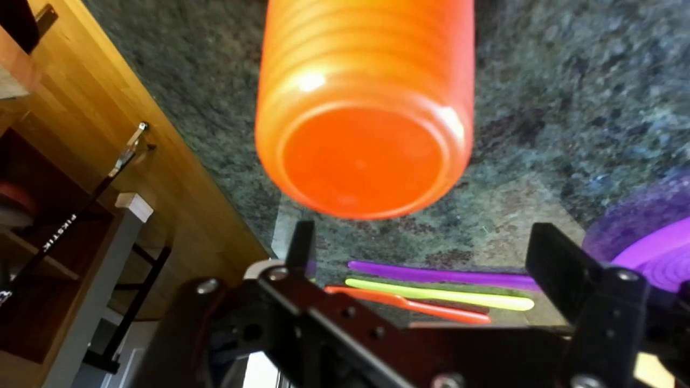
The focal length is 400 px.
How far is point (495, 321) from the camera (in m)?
0.419
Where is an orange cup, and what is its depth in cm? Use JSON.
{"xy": [364, 157], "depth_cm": 10.1}
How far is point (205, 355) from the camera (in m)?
0.084
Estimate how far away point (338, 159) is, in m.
0.102
